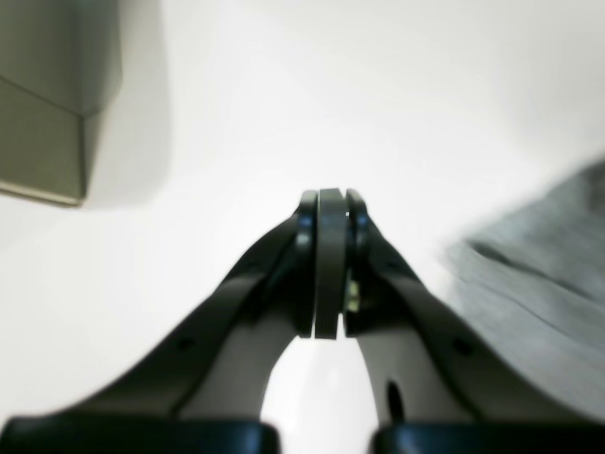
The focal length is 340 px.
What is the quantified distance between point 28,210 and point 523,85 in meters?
0.512

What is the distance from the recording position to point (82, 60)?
0.437 metres

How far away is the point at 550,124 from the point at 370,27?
0.506 ft

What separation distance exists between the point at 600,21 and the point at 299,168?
0.717ft

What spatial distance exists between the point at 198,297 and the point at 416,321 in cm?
25.2

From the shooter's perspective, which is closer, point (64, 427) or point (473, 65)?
point (64, 427)

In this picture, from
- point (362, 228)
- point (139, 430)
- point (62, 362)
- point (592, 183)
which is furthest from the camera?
point (62, 362)

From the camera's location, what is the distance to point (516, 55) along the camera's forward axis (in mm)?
215

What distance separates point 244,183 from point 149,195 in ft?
0.357

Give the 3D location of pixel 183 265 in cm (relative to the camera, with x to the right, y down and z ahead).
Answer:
(-10.1, 3.3, 30.4)

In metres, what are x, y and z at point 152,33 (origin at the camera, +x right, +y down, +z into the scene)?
(-0.162, -0.210, 0.387)

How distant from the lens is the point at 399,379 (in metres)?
0.075

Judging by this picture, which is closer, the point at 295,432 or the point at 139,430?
the point at 139,430

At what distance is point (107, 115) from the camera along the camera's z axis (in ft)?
1.295

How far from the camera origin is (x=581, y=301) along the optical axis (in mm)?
181

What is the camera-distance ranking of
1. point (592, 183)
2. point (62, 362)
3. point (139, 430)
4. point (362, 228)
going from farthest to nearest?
point (62, 362) → point (592, 183) → point (362, 228) → point (139, 430)

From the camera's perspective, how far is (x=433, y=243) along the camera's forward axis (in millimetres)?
216

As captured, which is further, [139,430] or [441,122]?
[441,122]

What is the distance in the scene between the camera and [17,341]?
384mm

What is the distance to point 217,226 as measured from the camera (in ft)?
0.973

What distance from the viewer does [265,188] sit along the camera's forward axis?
0.282 meters

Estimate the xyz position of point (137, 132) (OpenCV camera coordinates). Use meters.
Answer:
(-0.168, -0.096, 0.366)

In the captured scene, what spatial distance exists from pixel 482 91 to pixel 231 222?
211 mm
